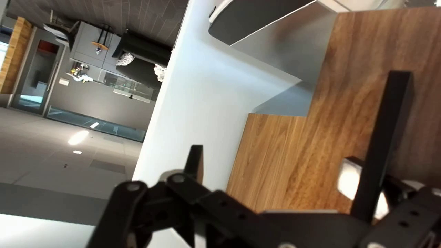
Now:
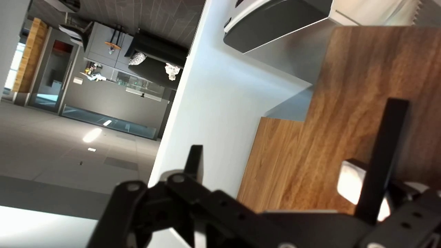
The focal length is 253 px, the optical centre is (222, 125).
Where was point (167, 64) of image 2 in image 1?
[156, 65]
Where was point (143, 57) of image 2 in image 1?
[131, 58]
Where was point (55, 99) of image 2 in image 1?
[39, 100]
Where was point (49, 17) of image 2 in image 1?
[33, 16]
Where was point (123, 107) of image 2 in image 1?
[111, 109]
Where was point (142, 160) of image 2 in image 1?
[130, 162]
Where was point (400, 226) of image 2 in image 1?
on the gripper
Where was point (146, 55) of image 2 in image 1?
[134, 56]
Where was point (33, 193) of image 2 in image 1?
[13, 196]
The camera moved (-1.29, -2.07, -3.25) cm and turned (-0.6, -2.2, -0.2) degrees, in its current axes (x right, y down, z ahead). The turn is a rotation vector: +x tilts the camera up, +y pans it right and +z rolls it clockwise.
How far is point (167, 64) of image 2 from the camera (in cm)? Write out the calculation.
Match in image 1: (156, 65)
Lens distortion: small
Corrected for the turn = (156, 65) rotated by (0.6, 2.2, 0.2) degrees = (166, 63)
Shift in x = 166 - 167 = -1 px, too small to triangulate
Depth by eye ≈ 571.9 cm
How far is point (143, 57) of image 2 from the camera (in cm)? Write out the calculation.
Match in image 1: (131, 58)
Lens distortion: small
Corrected for the turn = (131, 58) rotated by (0.6, 2.2, 0.2) degrees = (142, 56)
Shift in x = 142 - 143 = -1 px, too small to triangulate
Depth by eye ≈ 568.8 cm
